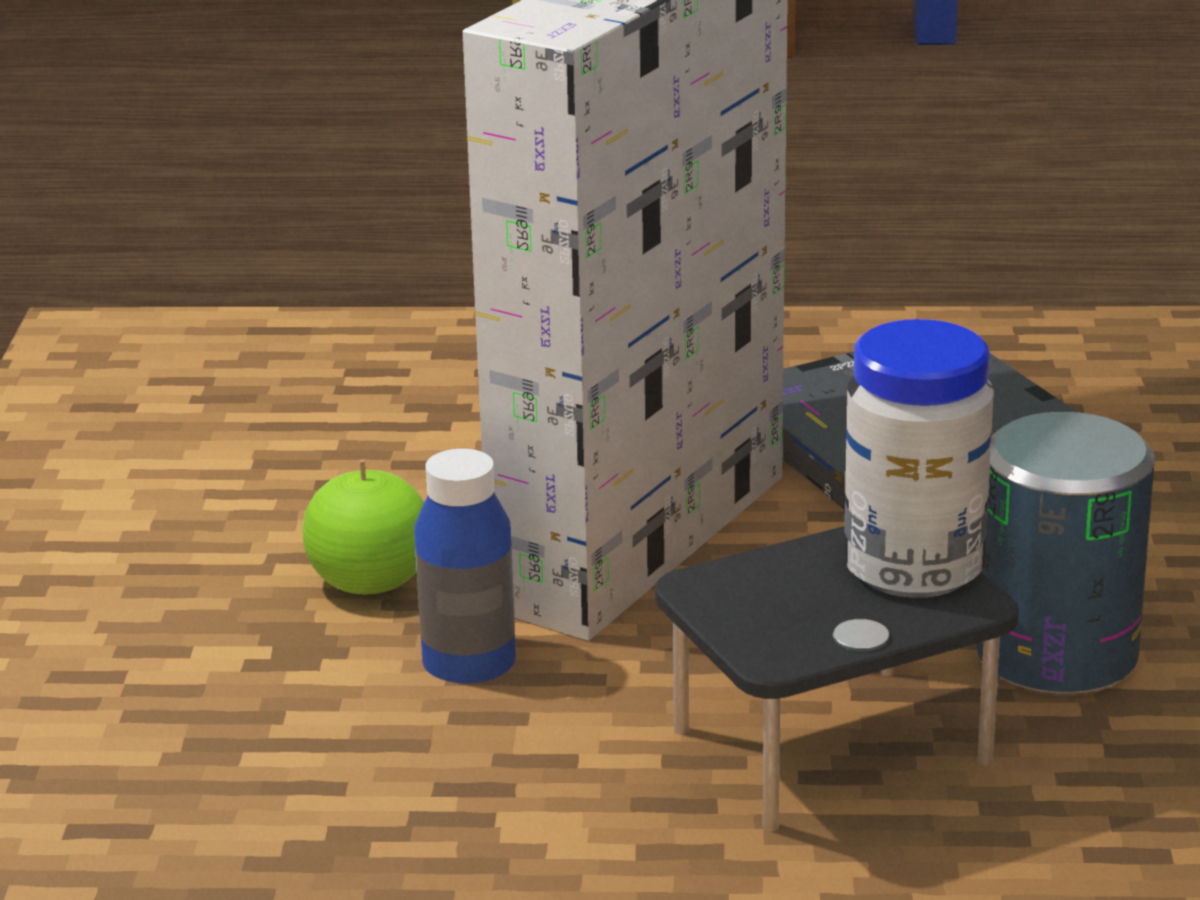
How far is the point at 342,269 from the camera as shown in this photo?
126.96 inches

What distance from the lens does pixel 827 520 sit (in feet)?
4.59

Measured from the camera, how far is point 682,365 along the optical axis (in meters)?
1.32

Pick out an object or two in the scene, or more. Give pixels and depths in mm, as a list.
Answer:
- box (626, 284): 1253 mm
- can (1069, 549): 1212 mm

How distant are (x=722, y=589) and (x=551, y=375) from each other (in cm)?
13.1

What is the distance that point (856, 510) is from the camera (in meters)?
1.17

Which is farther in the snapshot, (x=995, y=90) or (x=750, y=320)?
(x=995, y=90)

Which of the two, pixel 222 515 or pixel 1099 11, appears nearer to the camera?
pixel 222 515

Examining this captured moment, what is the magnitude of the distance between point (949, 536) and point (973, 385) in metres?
0.07

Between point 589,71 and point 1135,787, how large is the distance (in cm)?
38.3

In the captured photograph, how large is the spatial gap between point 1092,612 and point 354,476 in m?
0.35

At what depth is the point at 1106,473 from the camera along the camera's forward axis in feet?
3.96

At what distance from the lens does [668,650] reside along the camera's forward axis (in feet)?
4.24

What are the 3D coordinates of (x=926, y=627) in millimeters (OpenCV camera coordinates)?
(136, 74, 1160)

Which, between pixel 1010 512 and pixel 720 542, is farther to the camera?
pixel 720 542

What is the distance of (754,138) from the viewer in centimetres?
132.6

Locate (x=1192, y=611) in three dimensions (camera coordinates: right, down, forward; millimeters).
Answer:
(280, 76, 1315)

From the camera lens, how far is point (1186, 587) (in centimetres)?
133.5
